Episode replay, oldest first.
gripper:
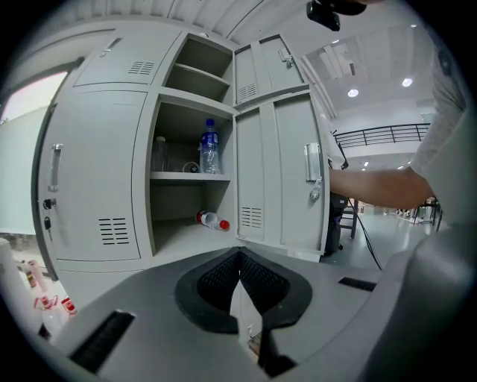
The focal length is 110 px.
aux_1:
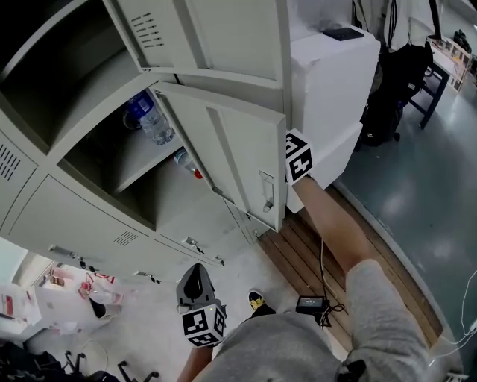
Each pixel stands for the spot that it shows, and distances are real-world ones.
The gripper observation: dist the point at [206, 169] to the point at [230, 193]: 12.3 cm
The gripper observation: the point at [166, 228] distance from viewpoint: 41.6 cm
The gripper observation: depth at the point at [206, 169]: 40.2 cm
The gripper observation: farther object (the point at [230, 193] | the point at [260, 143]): the point at [230, 193]
